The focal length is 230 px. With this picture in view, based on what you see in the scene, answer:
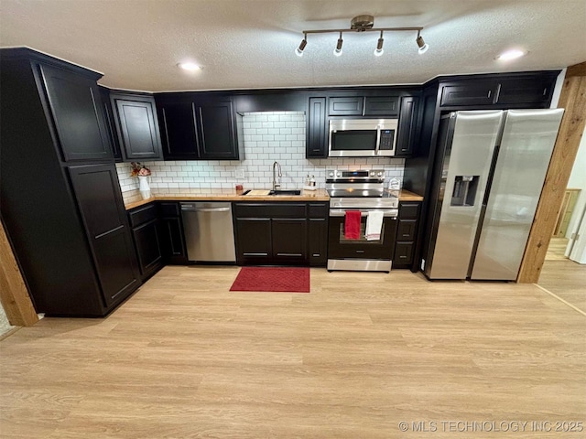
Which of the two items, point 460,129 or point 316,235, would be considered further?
point 316,235

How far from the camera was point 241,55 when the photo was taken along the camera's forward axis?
1812 millimetres

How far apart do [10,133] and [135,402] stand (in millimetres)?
2063

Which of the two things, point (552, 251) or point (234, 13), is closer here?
point (234, 13)

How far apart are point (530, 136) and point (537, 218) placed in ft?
2.89

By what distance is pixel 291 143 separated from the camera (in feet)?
10.6

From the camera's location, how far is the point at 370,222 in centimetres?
281

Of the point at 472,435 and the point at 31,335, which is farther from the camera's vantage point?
the point at 31,335

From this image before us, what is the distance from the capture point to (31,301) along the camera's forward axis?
2121 mm

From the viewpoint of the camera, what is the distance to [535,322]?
212cm

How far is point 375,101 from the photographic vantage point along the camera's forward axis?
2.76 m

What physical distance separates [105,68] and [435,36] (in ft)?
8.45

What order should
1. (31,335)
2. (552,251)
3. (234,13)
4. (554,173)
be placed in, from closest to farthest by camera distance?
1. (234,13)
2. (31,335)
3. (554,173)
4. (552,251)

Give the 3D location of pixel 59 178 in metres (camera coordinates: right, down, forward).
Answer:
(-1.78, -0.31, 1.79)

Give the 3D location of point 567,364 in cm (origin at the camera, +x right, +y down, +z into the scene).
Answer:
(198, 105, 170)

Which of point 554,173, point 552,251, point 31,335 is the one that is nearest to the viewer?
point 31,335

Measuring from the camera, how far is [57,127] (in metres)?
1.73

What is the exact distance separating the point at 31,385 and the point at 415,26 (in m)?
3.36

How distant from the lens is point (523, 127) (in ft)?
7.39

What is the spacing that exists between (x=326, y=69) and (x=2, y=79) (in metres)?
2.40

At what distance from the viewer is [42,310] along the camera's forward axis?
217 centimetres

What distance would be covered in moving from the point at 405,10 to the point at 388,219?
2.01m

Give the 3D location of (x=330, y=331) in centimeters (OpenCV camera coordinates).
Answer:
(32, 97, 204)
